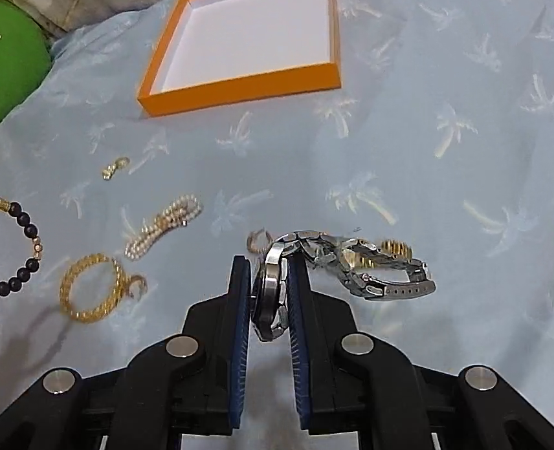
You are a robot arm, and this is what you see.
How far does the surface at (x=29, y=211) sit from the surface at (x=398, y=105)? Tell me briefly.
=> They're about 0.376 m apart.
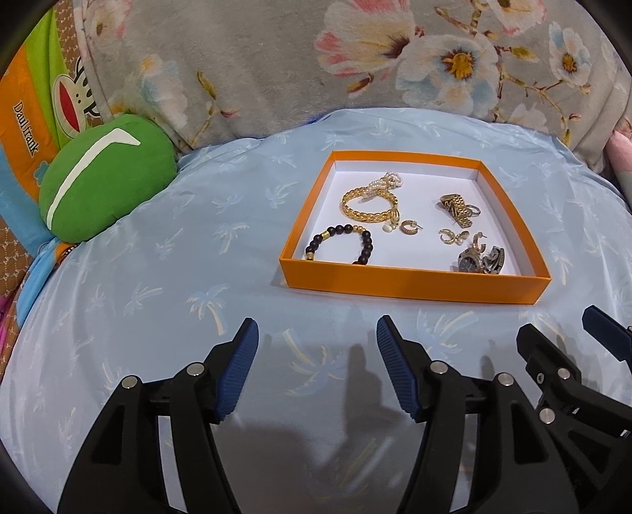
How far does the surface at (x=257, y=76) sit from the surface at (x=448, y=388)? Tell me briefly.
=> They're about 0.493 m apart.
